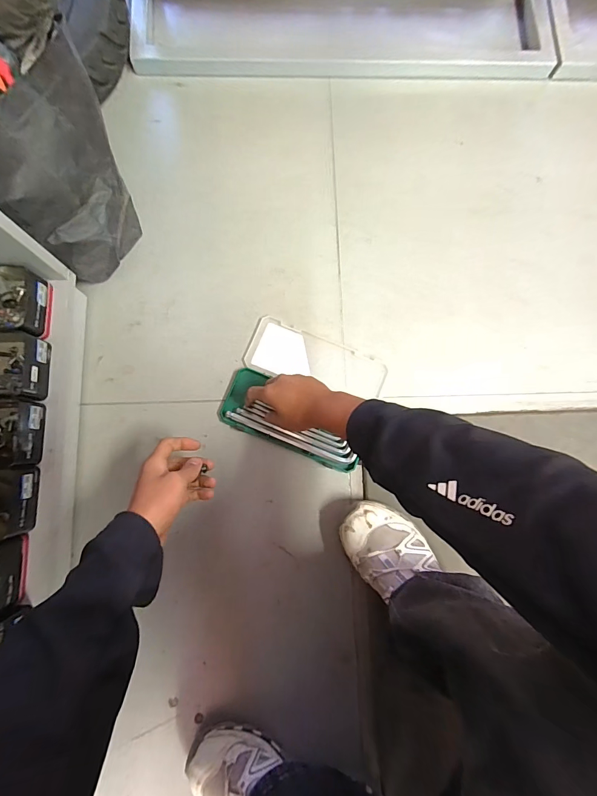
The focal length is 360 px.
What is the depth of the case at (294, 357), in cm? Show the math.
Opposite edges: (219, 405), (359, 462)
True size ≈ 24.9 cm
Size in pixels = √((359 − 219)² + (462 − 405)²) = 151 px
Distance = focal length × true size / size in pixels = 360 × 24.9 / 151 = 59.4 cm
